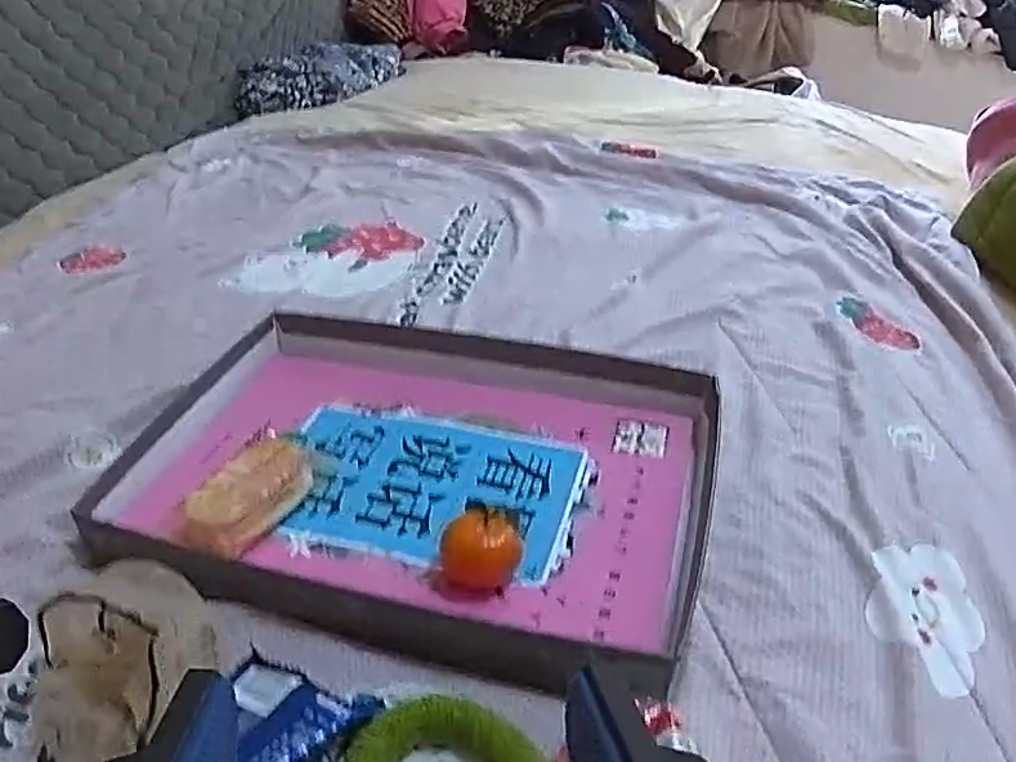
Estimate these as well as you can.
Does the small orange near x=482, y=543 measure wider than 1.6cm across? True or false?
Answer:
true
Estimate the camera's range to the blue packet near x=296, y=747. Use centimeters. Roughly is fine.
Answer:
Looking through the camera, the blue packet near x=296, y=747 is about 27cm away.
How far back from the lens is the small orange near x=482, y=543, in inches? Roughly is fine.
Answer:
The distance from the camera to the small orange near x=482, y=543 is 14in.
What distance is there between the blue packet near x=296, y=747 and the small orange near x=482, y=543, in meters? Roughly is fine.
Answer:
The distance of the blue packet near x=296, y=747 from the small orange near x=482, y=543 is about 0.13m.
